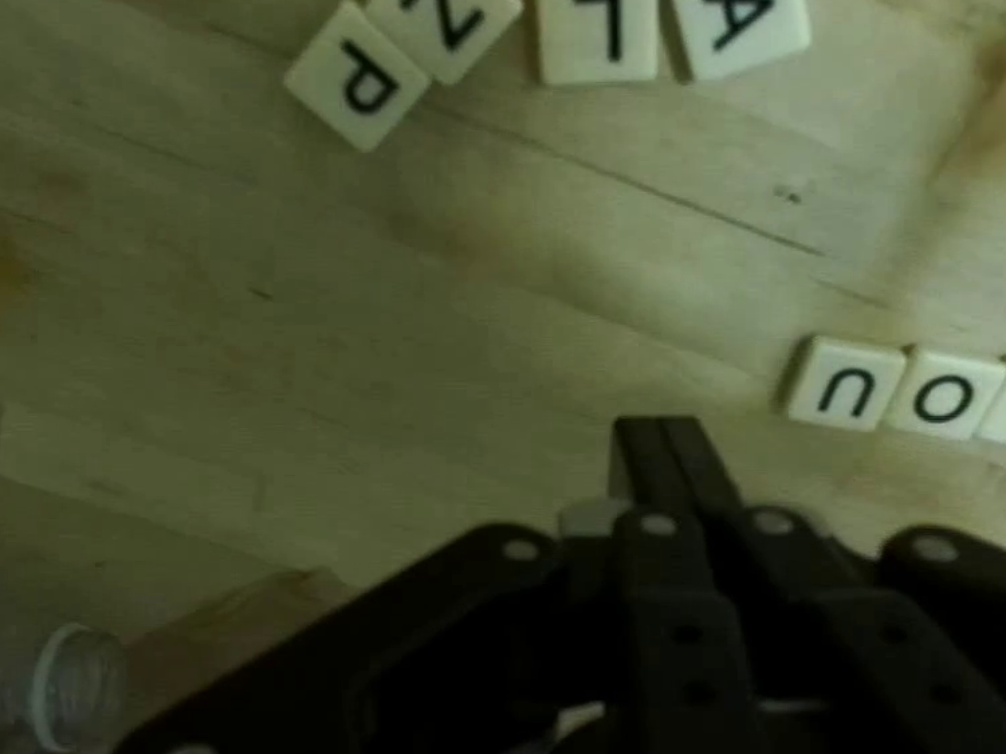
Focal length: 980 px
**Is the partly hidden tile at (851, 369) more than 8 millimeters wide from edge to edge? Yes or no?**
Yes.

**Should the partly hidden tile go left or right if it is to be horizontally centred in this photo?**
Left.

